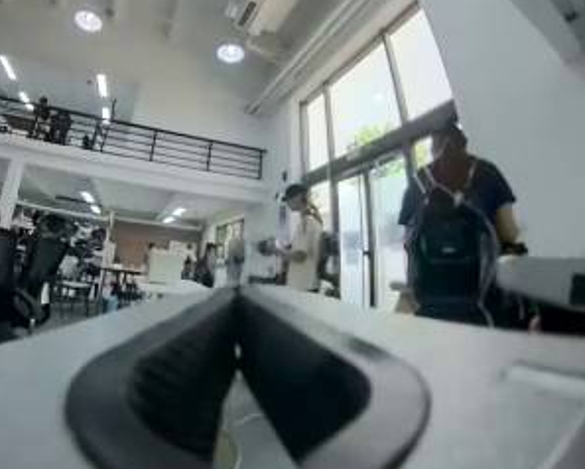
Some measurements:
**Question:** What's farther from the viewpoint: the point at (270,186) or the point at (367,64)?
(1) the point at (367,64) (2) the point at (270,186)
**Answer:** (2) the point at (270,186)

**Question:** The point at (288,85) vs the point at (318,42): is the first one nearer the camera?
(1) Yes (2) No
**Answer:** (2) No

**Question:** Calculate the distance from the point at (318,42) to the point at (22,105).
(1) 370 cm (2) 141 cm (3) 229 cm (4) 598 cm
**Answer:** (4) 598 cm

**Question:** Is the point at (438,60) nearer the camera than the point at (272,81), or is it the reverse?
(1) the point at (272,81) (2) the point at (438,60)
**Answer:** (2) the point at (438,60)

